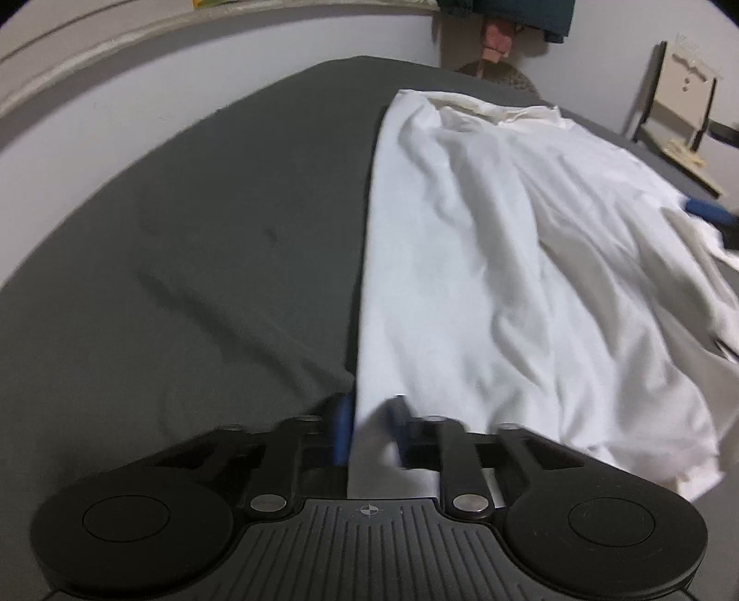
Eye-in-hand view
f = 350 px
> is the crumpled white cotton garment at (508,259) nearer to camera compared to the spot at pixel (584,162)
Yes
> Please compare the dark grey bed sheet at (208,241) and the spot at pixel (523,450) and say which is nearer to the camera.
spot at pixel (523,450)
> Say the depth of the spot at pixel (544,453). Report lengths in mm.
77
> How far back from the lens is the spot at pixel (572,527) (mm)?
48
> Can you tell me which is farther away, the spot at pixel (499,233) or the spot at pixel (388,316)?
spot at pixel (499,233)
